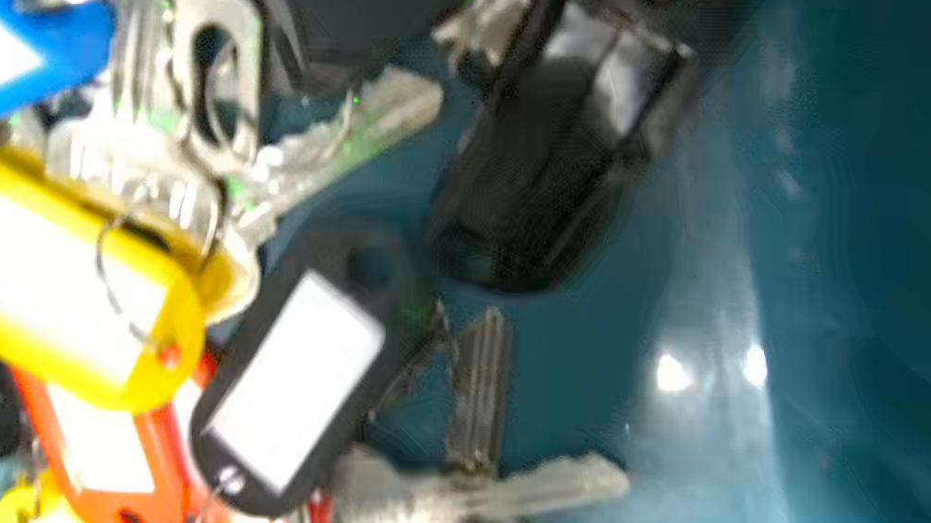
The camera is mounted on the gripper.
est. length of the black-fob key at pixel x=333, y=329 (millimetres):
46
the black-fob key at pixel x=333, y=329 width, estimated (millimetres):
22
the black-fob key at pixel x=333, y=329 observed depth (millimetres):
85
